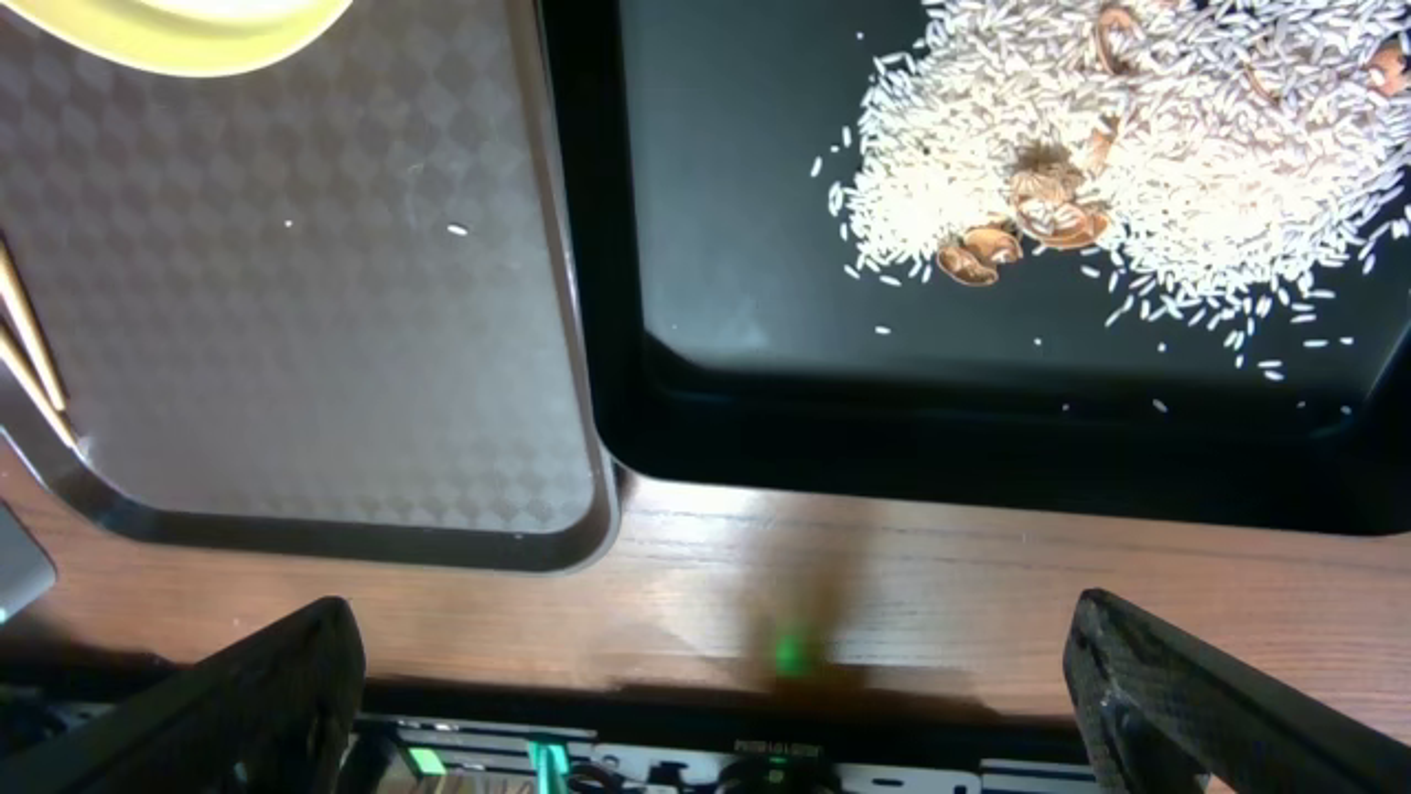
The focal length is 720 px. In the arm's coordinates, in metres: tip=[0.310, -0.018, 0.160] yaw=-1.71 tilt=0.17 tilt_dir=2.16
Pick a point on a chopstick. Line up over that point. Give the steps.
Chopstick: at (56, 395)
Spot straight below the gripper: (767, 236)
Error right in the image ≈ -0.333 m
Error up in the image ≈ -0.094 m
Image right, in the arm's axes = (cos(yaw), sin(yaw)) = (cos(-1.71), sin(-1.71)) = (-0.139, -0.990)
Image up, in the arm's axes = (-sin(yaw), cos(yaw)) = (0.990, -0.139)
Move = error right × image right + error up × image up = -0.333 × (-0.139, -0.990) + (-0.094) × (0.990, -0.139) = (-0.047, 0.343) m
New position = tip + move = (0.310, -0.018) + (-0.047, 0.343) = (0.263, 0.325) m
Distance to move = √((-0.047)² + 0.343²) = 0.346 m
Lined up already (within 0.02 m)? 0.346 ≥ 0.02, so no
